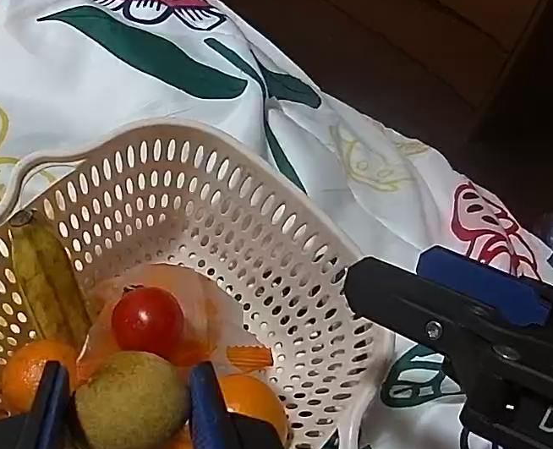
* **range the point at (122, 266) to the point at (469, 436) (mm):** 204
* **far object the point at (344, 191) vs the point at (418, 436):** point at (344, 191)
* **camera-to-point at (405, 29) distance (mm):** 1657
